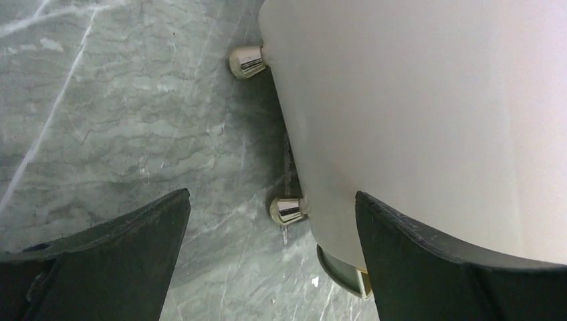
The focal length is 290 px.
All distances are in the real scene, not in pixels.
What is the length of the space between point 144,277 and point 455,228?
0.484 feet

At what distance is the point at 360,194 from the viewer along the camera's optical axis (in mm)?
142

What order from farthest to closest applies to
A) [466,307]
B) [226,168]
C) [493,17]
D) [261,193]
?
[261,193]
[226,168]
[493,17]
[466,307]

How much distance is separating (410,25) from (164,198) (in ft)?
0.471

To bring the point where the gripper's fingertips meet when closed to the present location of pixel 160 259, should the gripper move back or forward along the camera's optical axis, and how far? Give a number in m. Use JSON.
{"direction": "back", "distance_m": 0.034}

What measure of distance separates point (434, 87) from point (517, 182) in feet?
0.206

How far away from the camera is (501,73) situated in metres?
0.137

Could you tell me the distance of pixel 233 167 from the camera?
0.228 meters

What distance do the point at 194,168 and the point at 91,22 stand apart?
0.338ft

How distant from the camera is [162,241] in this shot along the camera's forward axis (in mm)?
115

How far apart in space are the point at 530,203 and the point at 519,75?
0.063 metres

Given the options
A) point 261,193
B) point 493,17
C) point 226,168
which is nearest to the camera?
point 493,17

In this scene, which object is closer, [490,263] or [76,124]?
[490,263]

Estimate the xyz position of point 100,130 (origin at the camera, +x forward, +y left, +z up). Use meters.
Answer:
(0.160, 0.102, 0.018)

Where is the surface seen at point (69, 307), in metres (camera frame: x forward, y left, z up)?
(0.066, 0.050, -0.034)

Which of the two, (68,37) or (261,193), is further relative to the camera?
(261,193)

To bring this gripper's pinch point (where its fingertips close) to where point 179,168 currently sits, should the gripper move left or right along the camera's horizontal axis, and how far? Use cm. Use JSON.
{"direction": "left", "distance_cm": 6.4}

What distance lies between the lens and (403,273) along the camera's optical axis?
90 millimetres

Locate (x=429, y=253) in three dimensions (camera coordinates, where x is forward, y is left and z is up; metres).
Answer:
(0.074, -0.038, -0.024)

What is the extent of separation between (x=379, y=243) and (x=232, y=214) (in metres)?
0.137

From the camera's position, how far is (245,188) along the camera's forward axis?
0.236m

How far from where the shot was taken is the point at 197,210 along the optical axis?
20.3 centimetres

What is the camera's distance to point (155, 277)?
0.360 ft

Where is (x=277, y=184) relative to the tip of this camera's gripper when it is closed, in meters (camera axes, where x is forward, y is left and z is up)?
(0.114, -0.001, -0.002)

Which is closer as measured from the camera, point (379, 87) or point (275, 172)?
point (379, 87)

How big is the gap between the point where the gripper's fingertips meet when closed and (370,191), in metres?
0.056

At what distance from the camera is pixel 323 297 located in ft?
1.017
